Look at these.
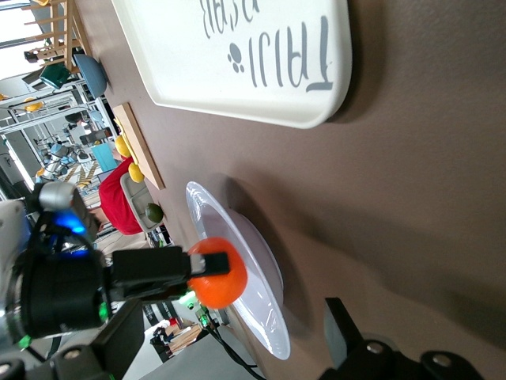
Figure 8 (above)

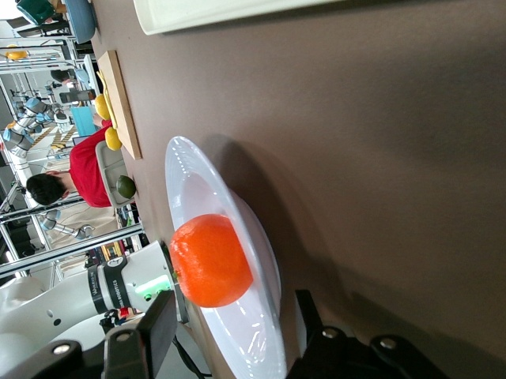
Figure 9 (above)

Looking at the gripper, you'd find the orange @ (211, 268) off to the left in this shot.
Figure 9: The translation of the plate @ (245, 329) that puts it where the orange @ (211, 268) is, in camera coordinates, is 1.9 cm to the left, 7.1 cm up and 7.2 cm back.
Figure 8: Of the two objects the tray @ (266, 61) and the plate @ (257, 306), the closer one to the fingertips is the tray.
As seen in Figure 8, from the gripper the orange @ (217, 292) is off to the left.
